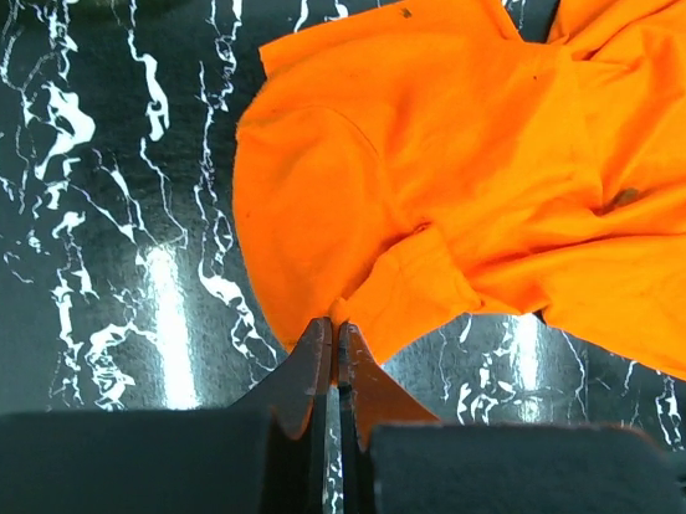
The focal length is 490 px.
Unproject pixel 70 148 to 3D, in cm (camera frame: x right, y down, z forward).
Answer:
(-17.0, -6.8, 30.2)

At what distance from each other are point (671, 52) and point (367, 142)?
23.6cm

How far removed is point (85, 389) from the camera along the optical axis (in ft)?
1.031

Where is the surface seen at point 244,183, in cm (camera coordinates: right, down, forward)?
(-6.0, -4.4, 29.3)

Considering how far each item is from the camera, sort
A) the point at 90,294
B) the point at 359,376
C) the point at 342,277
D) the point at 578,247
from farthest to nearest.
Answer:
the point at 578,247 > the point at 90,294 > the point at 342,277 > the point at 359,376

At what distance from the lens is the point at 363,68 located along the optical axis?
30.9 centimetres

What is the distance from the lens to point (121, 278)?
0.313 m

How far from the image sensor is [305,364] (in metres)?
0.103

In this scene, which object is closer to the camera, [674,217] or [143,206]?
[143,206]

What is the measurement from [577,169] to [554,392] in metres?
0.171

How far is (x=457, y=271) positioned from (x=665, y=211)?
0.582ft

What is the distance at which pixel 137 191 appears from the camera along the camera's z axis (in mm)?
310

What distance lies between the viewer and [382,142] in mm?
309

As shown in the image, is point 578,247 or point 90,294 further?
point 578,247

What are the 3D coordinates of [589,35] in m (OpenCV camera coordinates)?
(0.170, -0.153, 0.335)

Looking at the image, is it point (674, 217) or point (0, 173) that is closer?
point (0, 173)

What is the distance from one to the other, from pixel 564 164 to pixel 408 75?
121 millimetres

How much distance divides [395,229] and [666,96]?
228 mm

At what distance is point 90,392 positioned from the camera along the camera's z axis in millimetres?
315

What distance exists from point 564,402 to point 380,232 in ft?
0.695

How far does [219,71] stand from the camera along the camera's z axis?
0.313 meters

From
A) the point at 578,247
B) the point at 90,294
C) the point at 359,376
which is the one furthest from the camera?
the point at 578,247

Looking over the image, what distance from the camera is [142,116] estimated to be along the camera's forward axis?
30.7cm
